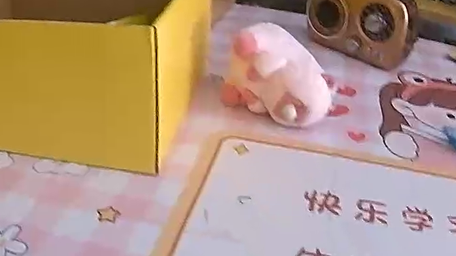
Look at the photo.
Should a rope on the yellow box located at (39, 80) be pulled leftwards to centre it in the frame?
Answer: no
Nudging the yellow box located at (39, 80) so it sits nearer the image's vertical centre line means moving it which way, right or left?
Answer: right
